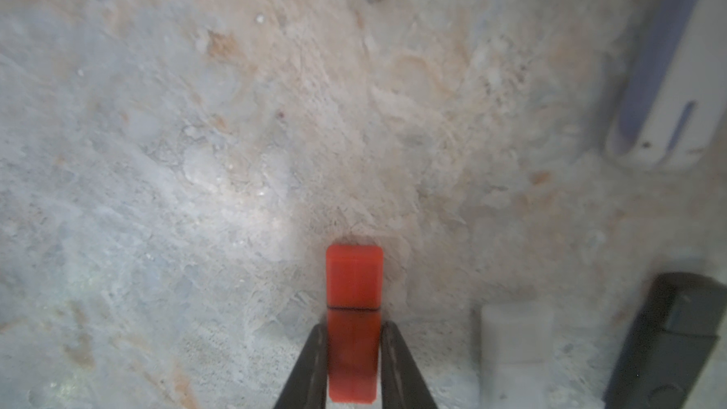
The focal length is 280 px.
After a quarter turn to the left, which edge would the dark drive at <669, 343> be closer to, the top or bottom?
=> top
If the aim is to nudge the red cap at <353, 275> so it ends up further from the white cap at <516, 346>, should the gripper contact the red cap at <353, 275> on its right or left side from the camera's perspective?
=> right
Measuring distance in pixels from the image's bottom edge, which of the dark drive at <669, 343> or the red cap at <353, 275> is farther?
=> the red cap
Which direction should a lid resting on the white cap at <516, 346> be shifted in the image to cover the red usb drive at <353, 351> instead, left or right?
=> left
